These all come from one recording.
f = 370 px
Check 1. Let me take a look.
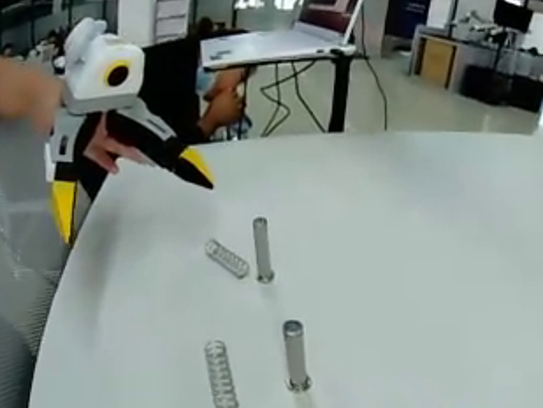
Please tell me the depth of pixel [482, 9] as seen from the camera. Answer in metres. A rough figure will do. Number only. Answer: 4.81
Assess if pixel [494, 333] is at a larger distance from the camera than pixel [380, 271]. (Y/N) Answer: N
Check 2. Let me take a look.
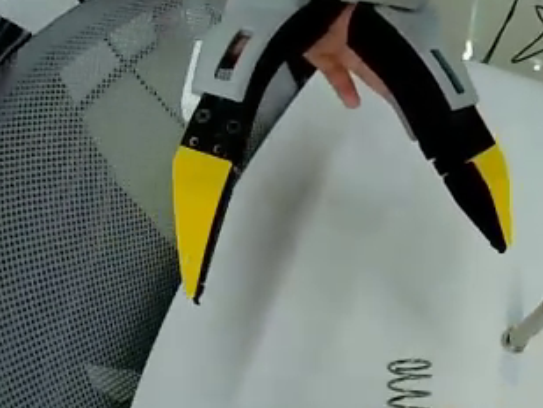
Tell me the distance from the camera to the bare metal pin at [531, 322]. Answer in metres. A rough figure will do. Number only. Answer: 0.15
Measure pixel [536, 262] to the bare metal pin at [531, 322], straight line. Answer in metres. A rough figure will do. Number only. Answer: 0.08
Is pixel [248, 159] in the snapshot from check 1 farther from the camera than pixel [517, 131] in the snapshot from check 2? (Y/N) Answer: Y
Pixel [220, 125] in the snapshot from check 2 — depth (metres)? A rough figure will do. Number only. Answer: 0.13
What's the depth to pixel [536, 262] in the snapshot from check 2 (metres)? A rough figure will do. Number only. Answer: 0.21
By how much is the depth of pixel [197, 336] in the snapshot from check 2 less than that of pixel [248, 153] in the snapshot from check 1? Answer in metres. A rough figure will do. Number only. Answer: 0.36
